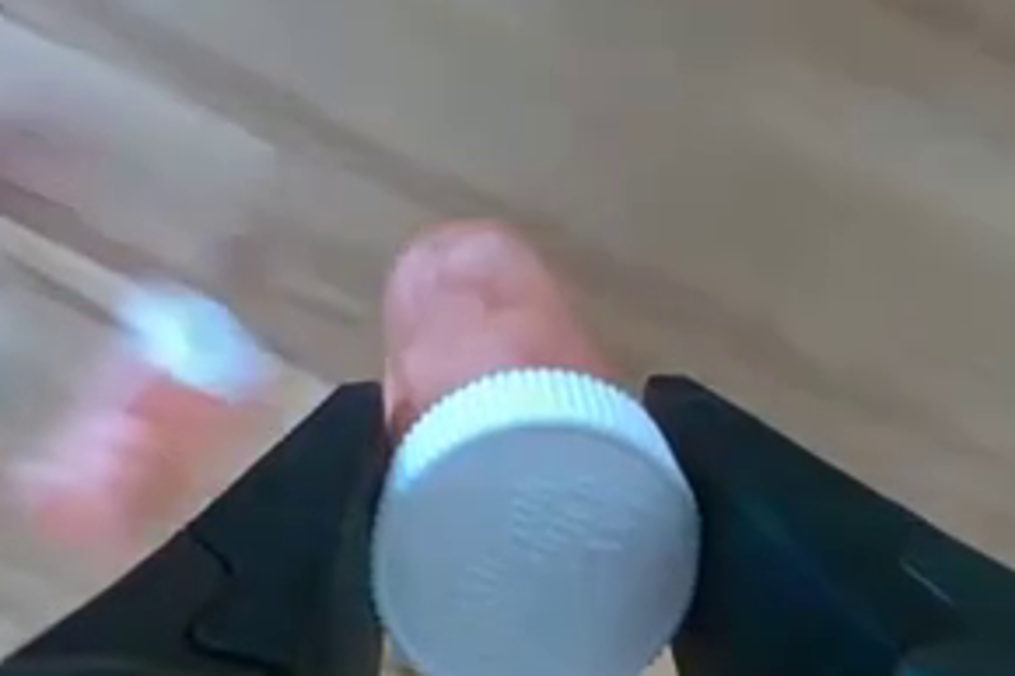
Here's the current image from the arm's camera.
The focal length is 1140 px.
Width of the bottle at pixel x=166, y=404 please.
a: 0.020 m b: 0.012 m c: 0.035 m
c: 0.035 m
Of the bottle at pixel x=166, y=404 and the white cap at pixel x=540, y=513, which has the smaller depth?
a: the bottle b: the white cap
b: the white cap
